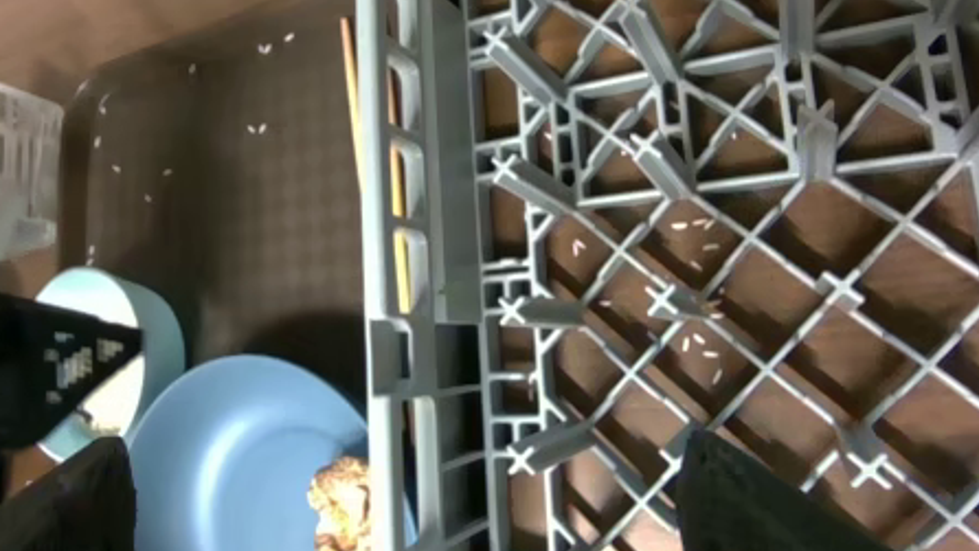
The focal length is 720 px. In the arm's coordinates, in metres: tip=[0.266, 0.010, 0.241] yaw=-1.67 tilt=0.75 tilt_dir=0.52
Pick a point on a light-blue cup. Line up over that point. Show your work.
Light-blue cup: at (84, 290)
Spot straight below the gripper: (686, 396)
Error right in the image ~ -0.347 m
Error up in the image ~ 0.054 m
Image right, in the arm's axes = (cos(yaw), sin(yaw)) = (cos(-1.67), sin(-1.67)) = (-0.099, -0.995)
Image up, in the arm's axes = (-sin(yaw), cos(yaw)) = (0.995, -0.099)
Move = error right * image right + error up * image up = -0.347 * (-0.099, -0.995) + 0.054 * (0.995, -0.099) = (0.088, 0.340) m
New position = tip + move = (0.266, 0.010) + (0.088, 0.340) = (0.354, 0.350) m
Distance to move = sqrt(0.088**2 + 0.340**2) = 0.351 m
Already lined up (within 0.02 m)? 0.351 >= 0.02, so no
